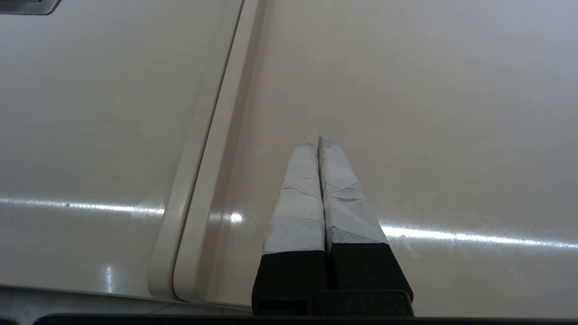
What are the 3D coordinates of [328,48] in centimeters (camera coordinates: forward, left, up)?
(29.2, -3.9, 11.7)

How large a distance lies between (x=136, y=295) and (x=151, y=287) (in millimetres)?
16

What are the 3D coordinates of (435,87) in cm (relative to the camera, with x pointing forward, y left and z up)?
(26.3, -13.2, 7.0)

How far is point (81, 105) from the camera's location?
0.895ft

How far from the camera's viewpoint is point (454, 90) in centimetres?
26.0

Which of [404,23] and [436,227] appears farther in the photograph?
[404,23]

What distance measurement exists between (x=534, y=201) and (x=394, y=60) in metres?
0.164

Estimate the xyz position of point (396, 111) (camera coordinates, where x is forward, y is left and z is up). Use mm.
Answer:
(254, -93, 47)

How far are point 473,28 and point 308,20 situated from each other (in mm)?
169

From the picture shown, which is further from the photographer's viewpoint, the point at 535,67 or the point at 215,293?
the point at 535,67

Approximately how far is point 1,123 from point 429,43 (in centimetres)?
41.2

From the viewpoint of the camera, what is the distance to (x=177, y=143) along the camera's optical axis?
248 mm

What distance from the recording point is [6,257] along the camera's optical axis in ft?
0.696

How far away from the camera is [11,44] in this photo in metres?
0.314

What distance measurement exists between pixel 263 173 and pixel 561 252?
21.5 cm

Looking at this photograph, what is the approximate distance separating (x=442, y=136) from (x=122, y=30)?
13.41 inches

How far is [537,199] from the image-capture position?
0.212 m

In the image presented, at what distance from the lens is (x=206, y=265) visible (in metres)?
0.201

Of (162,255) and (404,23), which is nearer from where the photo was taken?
(162,255)

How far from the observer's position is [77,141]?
0.838 ft

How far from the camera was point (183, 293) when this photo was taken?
190 mm
